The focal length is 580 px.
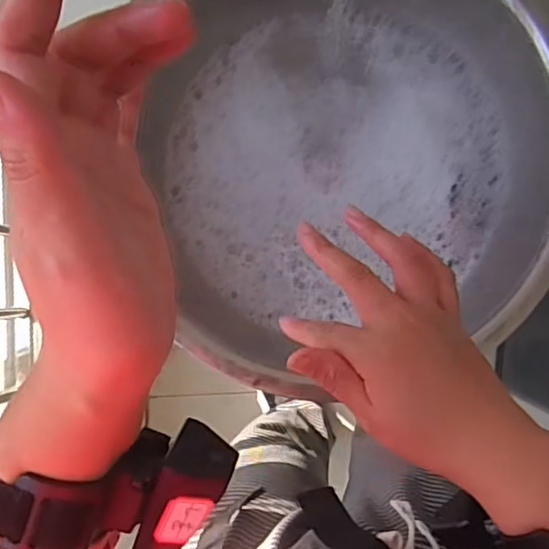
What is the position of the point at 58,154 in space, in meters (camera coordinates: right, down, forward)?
(-0.061, -0.034, 0.170)

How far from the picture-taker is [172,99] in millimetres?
802

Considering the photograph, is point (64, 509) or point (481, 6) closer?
point (64, 509)

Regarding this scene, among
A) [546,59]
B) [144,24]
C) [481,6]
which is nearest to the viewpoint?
[144,24]

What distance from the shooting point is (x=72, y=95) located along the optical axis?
0.713 ft

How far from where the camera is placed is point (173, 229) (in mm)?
792

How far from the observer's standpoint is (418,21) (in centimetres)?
79.2

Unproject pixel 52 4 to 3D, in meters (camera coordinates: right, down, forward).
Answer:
(-0.073, -0.089, 0.197)

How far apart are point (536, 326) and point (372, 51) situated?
72.3 cm

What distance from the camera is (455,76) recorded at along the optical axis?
784mm

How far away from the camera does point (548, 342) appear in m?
1.19

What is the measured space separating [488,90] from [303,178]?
11.08 inches

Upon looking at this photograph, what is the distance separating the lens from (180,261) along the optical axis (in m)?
0.79

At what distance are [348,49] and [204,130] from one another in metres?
0.23

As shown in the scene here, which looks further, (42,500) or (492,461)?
(492,461)

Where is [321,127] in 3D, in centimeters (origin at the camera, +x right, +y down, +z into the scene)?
(6.5, -20.2, 80.1)

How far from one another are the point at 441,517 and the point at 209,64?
2.158 ft

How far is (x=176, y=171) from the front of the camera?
0.81 m

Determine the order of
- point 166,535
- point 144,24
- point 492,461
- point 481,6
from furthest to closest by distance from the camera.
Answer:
point 481,6, point 492,461, point 166,535, point 144,24

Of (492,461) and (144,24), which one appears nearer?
(144,24)

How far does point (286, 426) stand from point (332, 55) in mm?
570

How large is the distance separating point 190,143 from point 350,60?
0.818 feet

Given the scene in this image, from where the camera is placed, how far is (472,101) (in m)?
0.79
